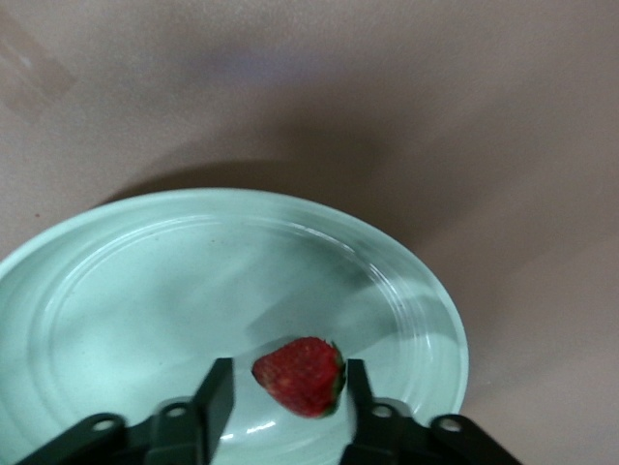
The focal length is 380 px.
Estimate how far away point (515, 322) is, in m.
0.184
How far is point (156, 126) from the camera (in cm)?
12.6
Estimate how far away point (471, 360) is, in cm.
19.3
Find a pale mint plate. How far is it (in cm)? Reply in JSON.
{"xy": [123, 300], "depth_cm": 14.9}
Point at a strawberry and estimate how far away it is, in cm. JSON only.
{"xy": [302, 375], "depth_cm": 14.6}
